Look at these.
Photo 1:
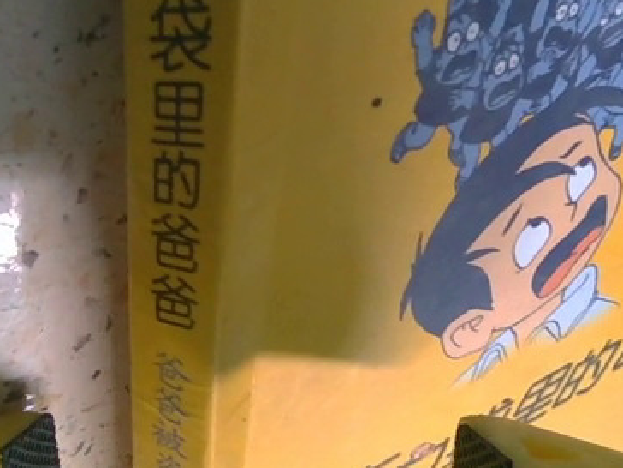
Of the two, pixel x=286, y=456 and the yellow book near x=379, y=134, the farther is pixel x=286, y=456.
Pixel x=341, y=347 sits 4 in from the camera.
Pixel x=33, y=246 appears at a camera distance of 3 in.
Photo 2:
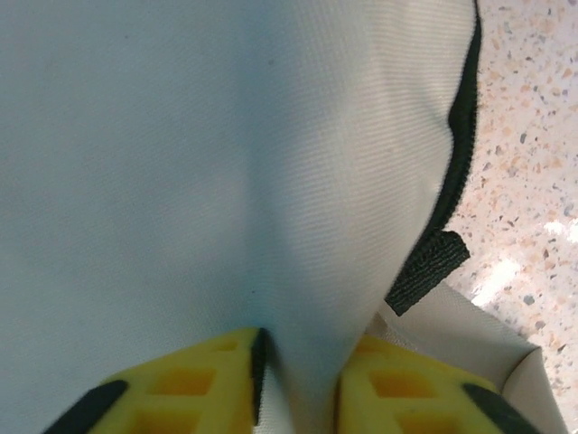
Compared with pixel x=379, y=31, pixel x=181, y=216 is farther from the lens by 2 in.
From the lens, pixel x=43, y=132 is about 5 in away.
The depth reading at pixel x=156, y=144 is 4 in.
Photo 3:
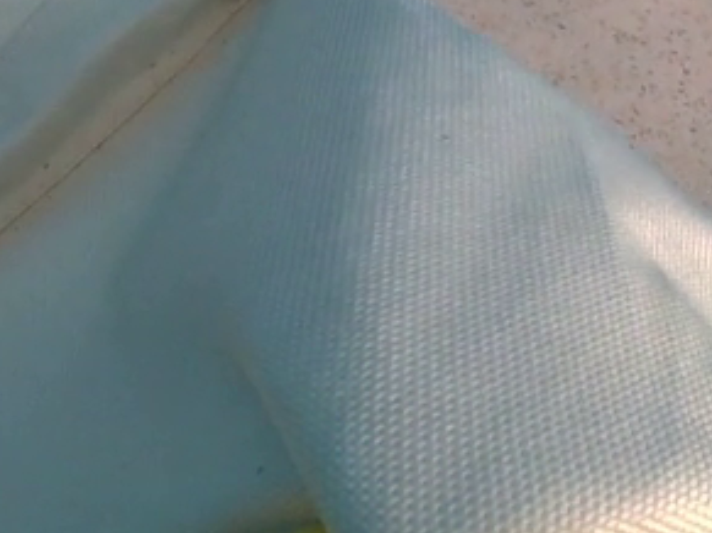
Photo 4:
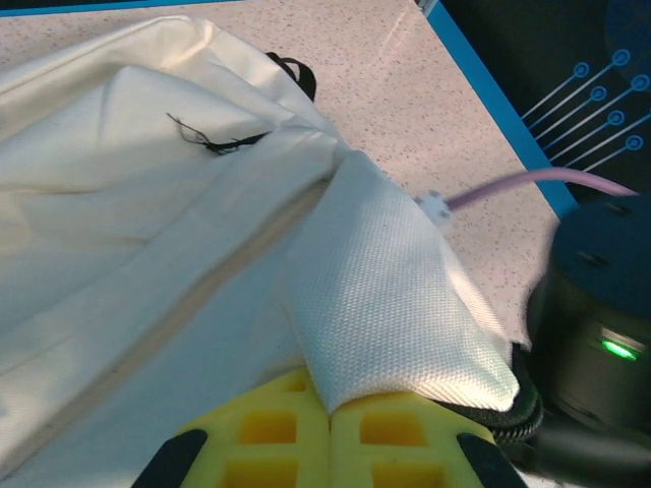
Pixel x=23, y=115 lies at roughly 12 in from the camera.
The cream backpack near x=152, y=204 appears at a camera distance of 12 in.
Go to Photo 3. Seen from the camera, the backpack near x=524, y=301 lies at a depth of 4 in.
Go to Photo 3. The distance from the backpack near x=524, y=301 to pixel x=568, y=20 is 15 in.
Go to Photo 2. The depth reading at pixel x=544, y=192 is 5 in.
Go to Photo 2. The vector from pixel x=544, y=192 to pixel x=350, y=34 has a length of 4 in.
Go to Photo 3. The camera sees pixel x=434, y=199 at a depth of 4 in.
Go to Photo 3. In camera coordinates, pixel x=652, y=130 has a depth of 18 in.
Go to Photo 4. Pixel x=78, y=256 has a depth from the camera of 11 in.
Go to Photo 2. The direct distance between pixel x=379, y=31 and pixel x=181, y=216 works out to 3 in.
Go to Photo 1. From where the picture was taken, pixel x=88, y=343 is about 4 in away.
